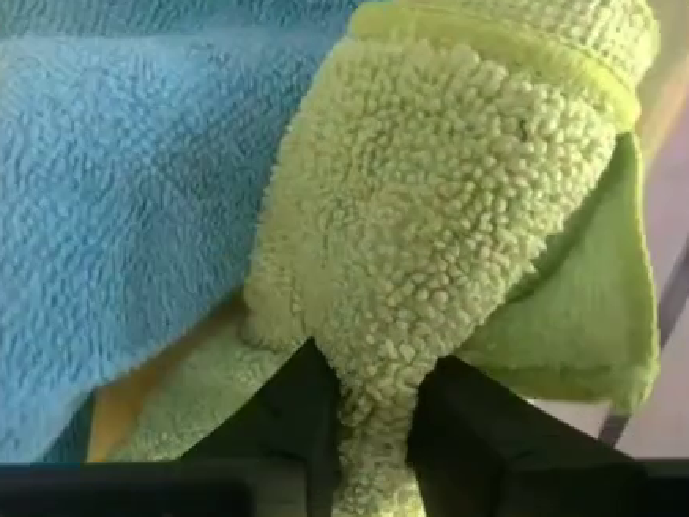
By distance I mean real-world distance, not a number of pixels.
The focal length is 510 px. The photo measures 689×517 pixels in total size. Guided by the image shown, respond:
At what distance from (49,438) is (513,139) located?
0.104 metres

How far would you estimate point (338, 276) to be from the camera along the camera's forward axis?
0.299 feet

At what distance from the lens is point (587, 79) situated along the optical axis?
0.080m

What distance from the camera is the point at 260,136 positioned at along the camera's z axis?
0.108 meters

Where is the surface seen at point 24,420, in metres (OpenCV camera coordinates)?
(-0.062, 0.031, 0.097)

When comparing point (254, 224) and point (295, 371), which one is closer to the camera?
point (295, 371)

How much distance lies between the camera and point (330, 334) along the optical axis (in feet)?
0.296

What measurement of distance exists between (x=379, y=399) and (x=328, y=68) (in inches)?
2.31

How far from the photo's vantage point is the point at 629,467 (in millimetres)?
38

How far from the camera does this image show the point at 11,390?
94 mm

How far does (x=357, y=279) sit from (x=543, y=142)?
0.120 feet

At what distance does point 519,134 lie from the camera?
80 millimetres

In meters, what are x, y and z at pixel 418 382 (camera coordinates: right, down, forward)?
(0.012, 0.021, 0.086)

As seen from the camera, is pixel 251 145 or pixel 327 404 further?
pixel 251 145

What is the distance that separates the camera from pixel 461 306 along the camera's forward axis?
83mm

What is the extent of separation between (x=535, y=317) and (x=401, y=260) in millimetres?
31

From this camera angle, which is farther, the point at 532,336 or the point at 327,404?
the point at 532,336

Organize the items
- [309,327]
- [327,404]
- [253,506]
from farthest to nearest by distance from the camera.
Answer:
1. [309,327]
2. [327,404]
3. [253,506]

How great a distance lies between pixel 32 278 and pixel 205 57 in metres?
0.056

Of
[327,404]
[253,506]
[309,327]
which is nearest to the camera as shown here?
[253,506]

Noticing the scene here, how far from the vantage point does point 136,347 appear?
10.4cm

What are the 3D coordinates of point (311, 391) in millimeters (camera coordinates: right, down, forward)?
(-5, 20, 76)

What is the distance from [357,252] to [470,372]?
27 mm
